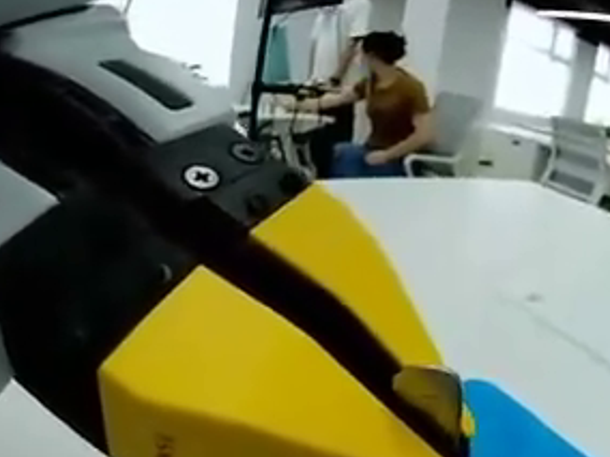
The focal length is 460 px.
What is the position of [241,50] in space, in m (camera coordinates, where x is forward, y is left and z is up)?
(4.392, 0.717, 1.831)

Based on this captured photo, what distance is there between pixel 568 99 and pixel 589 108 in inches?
16.46

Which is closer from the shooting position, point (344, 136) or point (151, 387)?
point (151, 387)

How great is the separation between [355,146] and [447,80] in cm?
207.2

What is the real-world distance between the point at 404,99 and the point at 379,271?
6.799ft

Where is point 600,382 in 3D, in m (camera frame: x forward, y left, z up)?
(0.260, -0.209, -0.105)

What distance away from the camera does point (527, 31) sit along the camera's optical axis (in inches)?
182.34

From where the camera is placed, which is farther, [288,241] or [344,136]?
[344,136]

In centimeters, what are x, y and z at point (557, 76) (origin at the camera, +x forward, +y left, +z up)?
(483.8, -294.3, 207.8)

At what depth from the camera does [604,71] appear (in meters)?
4.919

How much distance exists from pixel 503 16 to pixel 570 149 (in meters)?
1.949

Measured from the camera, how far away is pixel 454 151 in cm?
214.7

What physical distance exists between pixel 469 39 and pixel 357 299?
4.213m

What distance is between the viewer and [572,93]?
4934 millimetres

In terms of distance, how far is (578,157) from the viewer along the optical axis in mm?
2415

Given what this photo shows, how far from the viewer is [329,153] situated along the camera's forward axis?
94.95 inches

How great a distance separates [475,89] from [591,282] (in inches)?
152.29

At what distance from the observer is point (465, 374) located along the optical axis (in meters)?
0.274

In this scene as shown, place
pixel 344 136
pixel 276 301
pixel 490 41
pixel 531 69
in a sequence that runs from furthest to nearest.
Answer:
pixel 531 69 > pixel 490 41 > pixel 344 136 > pixel 276 301

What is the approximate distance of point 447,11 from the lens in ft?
11.438

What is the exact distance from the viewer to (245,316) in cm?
5.5

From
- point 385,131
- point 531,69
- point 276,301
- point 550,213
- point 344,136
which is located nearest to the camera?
point 276,301
